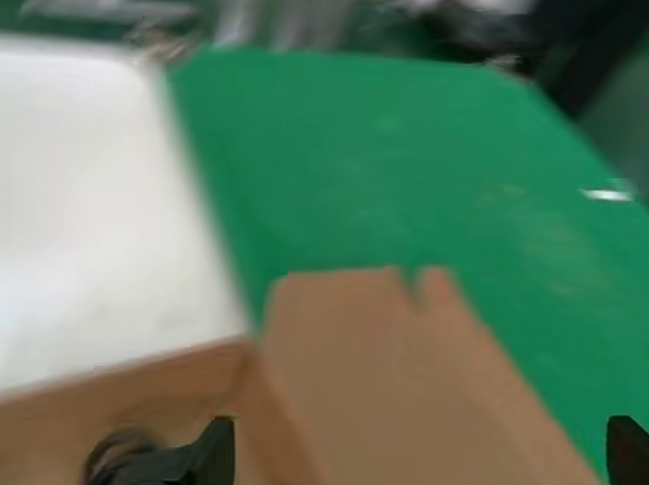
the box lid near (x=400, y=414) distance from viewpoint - 422 mm
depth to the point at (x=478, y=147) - 751 mm
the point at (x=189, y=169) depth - 581 mm
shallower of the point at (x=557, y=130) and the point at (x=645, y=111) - the point at (x=557, y=130)
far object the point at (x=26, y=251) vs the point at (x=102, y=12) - the point at (x=102, y=12)
